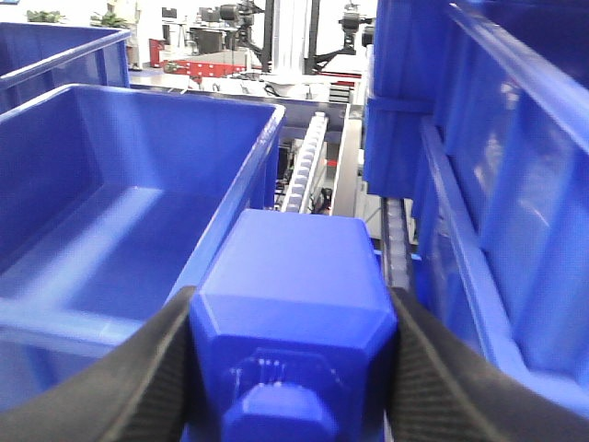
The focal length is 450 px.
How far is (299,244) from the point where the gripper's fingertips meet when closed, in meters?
0.020

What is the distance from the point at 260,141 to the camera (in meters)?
0.573

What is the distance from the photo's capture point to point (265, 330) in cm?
8.8

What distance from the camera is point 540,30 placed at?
606mm

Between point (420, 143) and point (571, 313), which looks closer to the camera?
point (571, 313)

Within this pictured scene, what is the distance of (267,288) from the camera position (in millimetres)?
100

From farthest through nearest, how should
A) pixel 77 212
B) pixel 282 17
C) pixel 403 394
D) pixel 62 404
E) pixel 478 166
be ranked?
pixel 282 17 → pixel 77 212 → pixel 478 166 → pixel 403 394 → pixel 62 404

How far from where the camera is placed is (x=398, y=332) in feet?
0.315

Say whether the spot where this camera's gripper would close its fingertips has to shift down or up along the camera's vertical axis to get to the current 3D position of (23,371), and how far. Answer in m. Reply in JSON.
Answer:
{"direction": "down", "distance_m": 0.082}

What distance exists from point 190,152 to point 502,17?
0.478 m

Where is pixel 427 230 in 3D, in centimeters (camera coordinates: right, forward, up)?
(18.2, 61.7, -3.3)

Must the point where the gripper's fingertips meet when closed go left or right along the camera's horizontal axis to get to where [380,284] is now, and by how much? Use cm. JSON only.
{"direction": "right", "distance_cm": 2.1}

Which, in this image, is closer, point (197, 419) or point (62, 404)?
point (62, 404)

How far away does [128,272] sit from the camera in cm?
58.6

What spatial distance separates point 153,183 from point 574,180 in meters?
0.652

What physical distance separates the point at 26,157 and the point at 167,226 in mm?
208

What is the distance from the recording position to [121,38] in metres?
1.087

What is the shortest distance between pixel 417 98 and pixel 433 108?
0.029 metres

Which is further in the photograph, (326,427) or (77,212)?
(77,212)

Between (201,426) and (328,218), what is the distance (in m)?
0.070

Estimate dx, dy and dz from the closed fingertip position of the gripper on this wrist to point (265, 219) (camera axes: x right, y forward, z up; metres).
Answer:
(-0.009, 0.019, 0.026)

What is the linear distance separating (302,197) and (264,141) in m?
0.242

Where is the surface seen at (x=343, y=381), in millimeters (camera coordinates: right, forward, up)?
(10, 86, -33)

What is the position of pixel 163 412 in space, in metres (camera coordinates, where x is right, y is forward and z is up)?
(-0.024, 0.085, -0.038)

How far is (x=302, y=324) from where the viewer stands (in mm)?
89

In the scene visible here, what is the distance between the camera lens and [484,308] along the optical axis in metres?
0.325

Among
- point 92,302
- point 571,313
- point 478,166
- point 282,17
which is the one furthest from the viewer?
point 282,17
